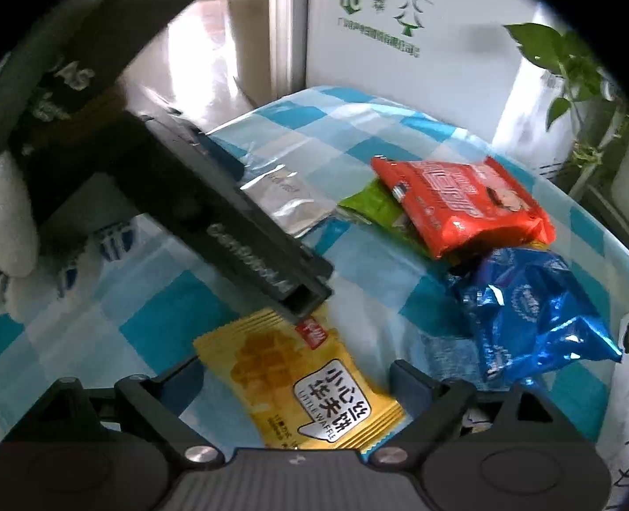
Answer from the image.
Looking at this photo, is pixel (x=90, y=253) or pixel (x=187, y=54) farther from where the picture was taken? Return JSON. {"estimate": "pixel (x=187, y=54)"}
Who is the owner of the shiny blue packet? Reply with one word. Unknown
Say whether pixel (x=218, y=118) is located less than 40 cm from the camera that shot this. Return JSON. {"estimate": false}
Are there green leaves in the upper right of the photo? Yes, a plant with green leaves is in the upper right.
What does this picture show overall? A dark gripper is poised around a yellow packet on a blue-and-white checked surface, with red, green, blue and silver packets lying nearby.
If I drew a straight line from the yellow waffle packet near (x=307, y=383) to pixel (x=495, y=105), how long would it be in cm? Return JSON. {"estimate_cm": 34.9}
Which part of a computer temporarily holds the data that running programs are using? Random-access memory, or RAM, temporarily holds that data.
